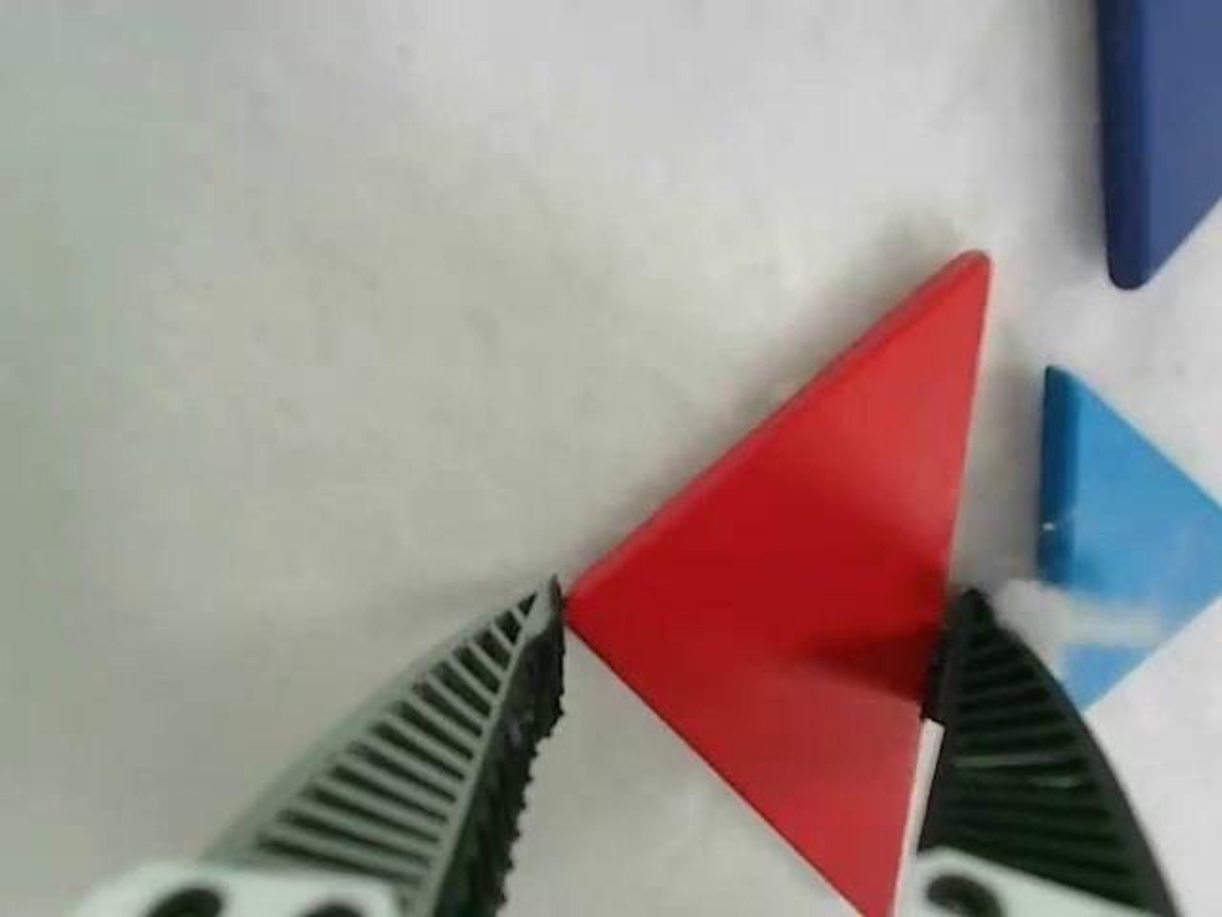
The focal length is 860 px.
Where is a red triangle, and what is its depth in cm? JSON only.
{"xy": [802, 612], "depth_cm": 11.4}
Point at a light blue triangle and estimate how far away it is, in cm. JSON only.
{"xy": [1108, 518], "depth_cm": 10.7}
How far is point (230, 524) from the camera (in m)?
0.122
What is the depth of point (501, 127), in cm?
10.5
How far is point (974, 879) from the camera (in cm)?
7.4
